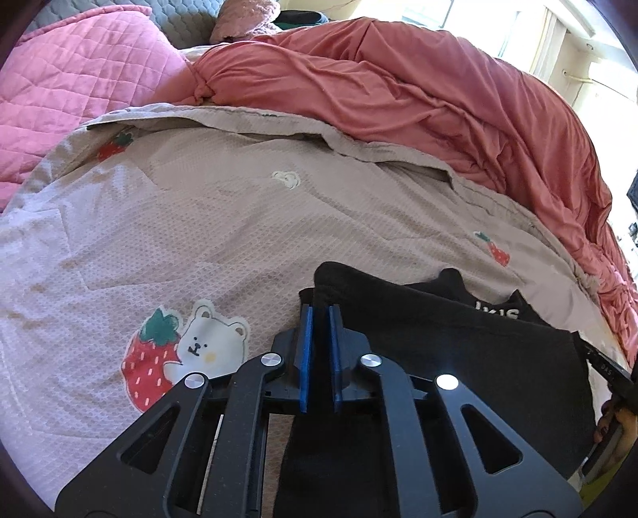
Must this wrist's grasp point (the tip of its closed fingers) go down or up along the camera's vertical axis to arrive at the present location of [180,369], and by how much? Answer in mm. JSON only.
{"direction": "down", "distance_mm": 35}

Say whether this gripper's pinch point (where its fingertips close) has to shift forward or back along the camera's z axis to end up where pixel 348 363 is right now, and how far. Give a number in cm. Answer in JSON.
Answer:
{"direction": "back", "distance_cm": 5.4}

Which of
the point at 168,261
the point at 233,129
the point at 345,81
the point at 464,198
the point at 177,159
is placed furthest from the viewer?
the point at 464,198

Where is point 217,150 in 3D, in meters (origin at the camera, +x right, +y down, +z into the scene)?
(-0.126, -0.131, 0.271)

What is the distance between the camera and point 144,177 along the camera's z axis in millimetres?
211

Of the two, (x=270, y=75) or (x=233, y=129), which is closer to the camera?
(x=233, y=129)

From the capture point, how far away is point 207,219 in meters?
0.201

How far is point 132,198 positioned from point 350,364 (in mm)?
246

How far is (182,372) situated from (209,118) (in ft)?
0.970

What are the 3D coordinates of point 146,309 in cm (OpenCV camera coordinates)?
(-11.7, 3.7, 13.6)

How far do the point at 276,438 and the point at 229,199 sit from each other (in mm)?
205

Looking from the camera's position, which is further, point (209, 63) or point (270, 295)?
point (209, 63)

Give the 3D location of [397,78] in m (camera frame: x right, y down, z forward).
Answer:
(0.150, -0.334, 0.361)

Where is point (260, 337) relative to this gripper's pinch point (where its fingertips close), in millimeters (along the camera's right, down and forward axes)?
(-38, 20, 22)

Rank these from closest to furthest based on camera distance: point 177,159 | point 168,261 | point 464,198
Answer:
point 168,261
point 177,159
point 464,198

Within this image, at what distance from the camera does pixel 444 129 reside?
1.261ft

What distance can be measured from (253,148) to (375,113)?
213 millimetres

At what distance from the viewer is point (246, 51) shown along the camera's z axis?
13.74 inches

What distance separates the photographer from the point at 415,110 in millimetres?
366

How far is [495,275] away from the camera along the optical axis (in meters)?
0.259

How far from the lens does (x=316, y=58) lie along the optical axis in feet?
1.163

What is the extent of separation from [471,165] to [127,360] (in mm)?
619

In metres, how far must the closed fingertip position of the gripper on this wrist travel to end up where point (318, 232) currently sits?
0.111

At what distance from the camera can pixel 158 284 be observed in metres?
0.150

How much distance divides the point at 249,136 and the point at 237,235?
0.602 ft

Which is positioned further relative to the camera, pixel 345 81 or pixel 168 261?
pixel 345 81

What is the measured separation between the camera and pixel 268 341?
0.152 m
